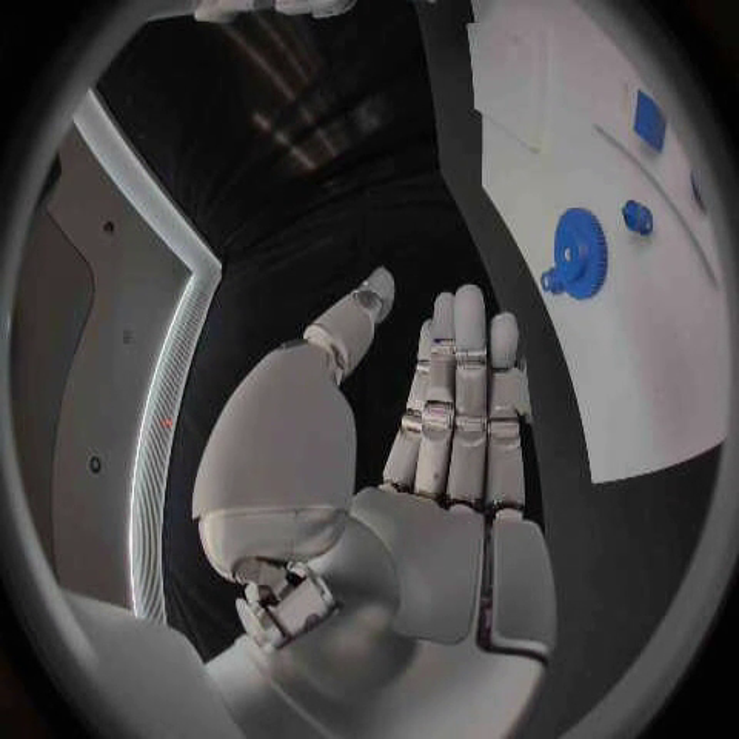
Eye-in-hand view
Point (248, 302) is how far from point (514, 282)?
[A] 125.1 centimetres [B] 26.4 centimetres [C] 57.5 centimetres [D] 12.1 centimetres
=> A
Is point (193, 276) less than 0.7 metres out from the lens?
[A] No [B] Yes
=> A
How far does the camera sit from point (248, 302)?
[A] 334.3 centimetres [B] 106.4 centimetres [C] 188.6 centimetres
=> B
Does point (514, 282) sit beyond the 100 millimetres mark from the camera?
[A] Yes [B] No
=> A
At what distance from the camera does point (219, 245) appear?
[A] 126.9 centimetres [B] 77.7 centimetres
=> A
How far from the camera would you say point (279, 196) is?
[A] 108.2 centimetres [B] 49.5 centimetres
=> A
